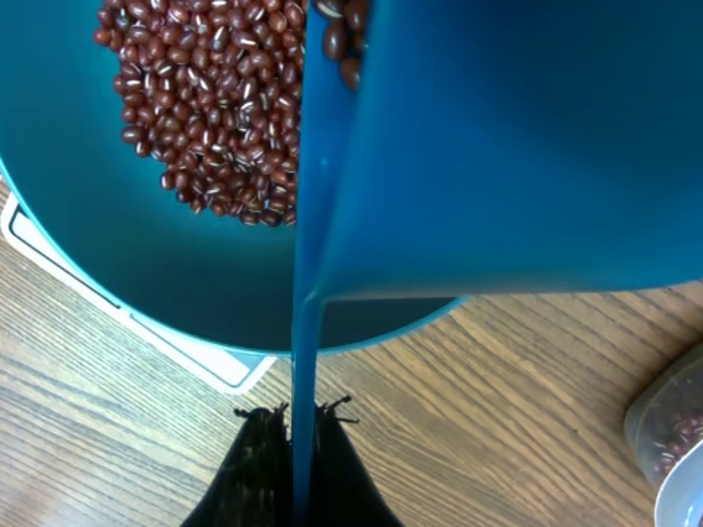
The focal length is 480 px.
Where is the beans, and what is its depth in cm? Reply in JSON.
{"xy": [208, 101], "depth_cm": 17.1}
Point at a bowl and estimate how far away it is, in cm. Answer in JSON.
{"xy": [106, 251], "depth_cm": 15.4}
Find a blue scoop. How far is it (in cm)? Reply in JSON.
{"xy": [545, 147], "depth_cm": 14.9}
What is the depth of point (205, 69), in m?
0.166
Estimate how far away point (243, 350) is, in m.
0.144
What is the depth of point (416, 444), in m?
0.269
